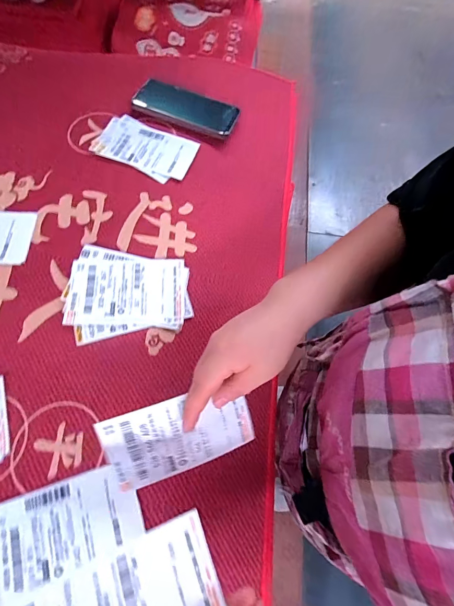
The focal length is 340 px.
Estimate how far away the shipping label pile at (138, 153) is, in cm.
48.9
